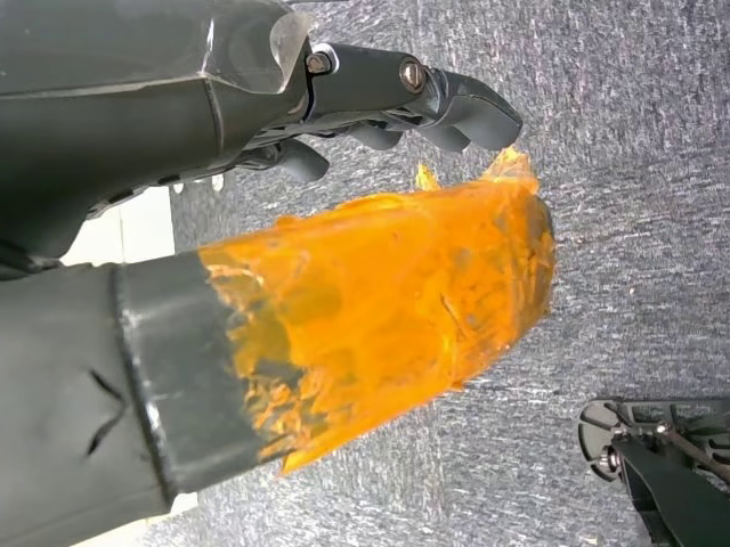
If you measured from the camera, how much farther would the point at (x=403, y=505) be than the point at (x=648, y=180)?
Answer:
The gap is 0.275 m.
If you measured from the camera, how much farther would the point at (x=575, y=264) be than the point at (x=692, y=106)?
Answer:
The gap is 0.090 m.
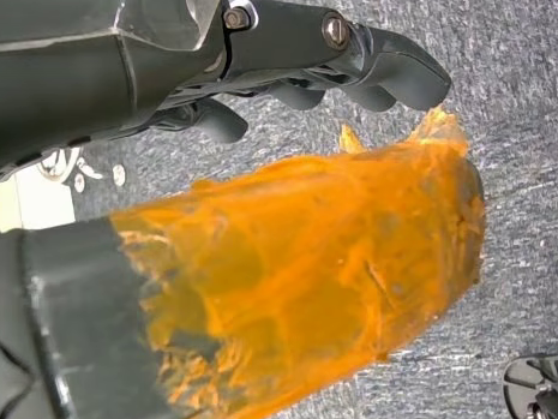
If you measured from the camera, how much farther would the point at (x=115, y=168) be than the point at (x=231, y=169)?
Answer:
The gap is 0.244 m.
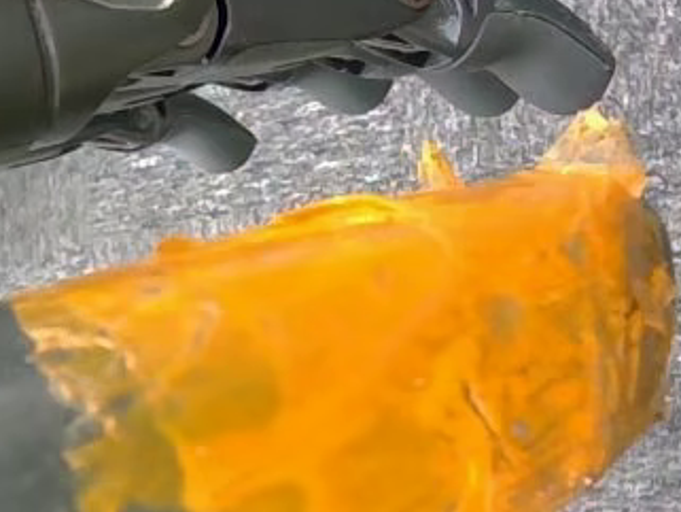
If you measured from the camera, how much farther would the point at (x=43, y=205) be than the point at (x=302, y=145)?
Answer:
The gap is 0.276 m.
